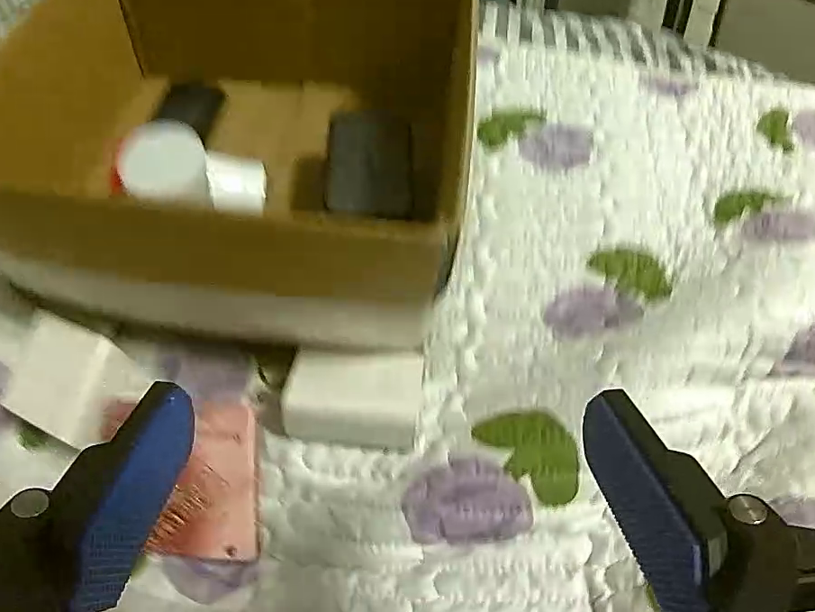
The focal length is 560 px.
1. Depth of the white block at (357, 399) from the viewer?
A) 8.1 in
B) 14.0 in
A
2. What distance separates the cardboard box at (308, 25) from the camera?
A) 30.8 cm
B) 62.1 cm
A
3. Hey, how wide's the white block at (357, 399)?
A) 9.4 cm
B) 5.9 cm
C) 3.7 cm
C
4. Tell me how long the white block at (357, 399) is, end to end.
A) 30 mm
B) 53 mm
B
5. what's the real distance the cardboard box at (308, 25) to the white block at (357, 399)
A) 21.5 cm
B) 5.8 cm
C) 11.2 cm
A
